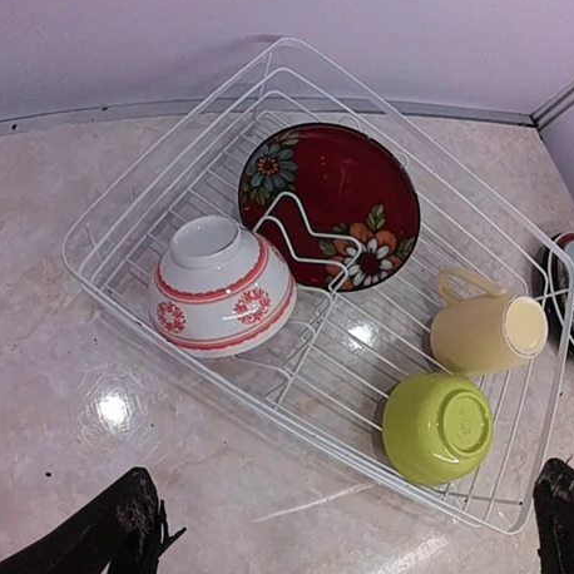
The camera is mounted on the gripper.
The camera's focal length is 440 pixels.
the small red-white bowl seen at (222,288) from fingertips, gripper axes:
74 mm left, 41 mm down, 179 mm forward.
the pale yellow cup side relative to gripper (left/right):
Right.
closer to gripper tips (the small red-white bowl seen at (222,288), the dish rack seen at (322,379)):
The small red-white bowl.
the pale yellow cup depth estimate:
371 mm.
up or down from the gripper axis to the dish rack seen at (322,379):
Down.
